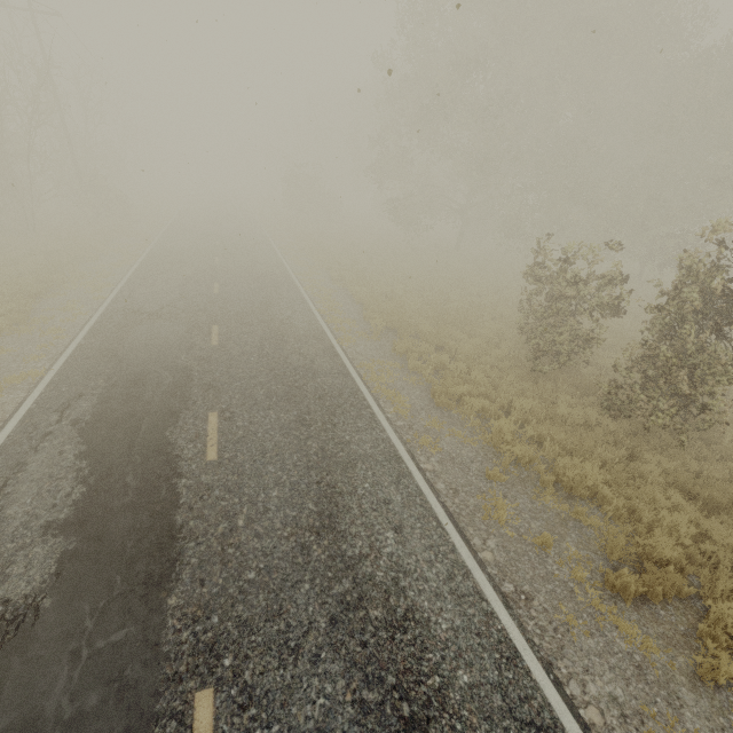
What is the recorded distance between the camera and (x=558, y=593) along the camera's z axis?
5.35m

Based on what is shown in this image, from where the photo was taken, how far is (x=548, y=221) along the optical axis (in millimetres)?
25859

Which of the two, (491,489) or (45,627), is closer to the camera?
(45,627)

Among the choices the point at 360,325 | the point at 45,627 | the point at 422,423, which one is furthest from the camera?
the point at 360,325

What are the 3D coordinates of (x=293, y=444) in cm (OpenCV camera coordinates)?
(-143, 155, 723)

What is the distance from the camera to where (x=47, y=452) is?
648cm

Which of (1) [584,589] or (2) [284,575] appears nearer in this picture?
(2) [284,575]

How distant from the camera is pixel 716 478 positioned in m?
7.93

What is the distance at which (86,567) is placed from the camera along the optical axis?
4.75m

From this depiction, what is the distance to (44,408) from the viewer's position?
7.59 m

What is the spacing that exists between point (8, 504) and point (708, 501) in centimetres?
1204

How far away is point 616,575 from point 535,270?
8992mm

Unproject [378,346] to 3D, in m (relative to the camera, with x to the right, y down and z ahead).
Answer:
(0.41, -0.68, 12.47)

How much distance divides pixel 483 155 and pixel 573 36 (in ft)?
21.6

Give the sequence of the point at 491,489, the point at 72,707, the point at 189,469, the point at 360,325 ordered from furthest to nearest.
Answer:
the point at 360,325
the point at 491,489
the point at 189,469
the point at 72,707

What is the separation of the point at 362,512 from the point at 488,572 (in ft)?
6.80

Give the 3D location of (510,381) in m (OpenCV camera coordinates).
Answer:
(4.28, 0.46, 10.91)

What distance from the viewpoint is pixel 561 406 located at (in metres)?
9.38

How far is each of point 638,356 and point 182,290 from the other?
15.3 metres

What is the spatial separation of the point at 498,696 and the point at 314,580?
2.44m

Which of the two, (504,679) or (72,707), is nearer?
(72,707)

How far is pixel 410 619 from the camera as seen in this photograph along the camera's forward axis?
4.62 m
